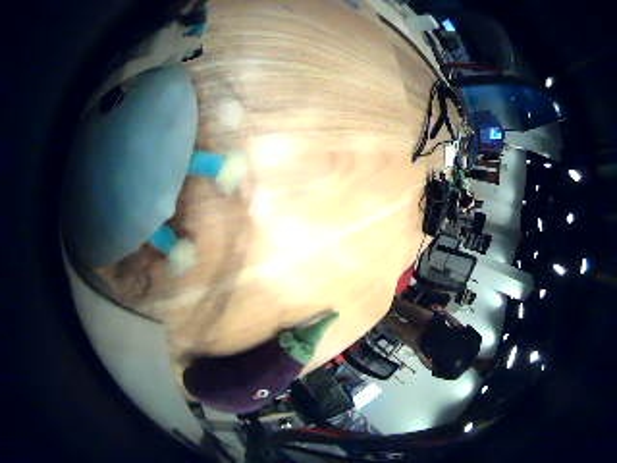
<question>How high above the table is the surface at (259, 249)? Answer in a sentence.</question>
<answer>Its height is 0 cm.</answer>
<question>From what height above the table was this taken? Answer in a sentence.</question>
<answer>The camera is at 11 cm.</answer>
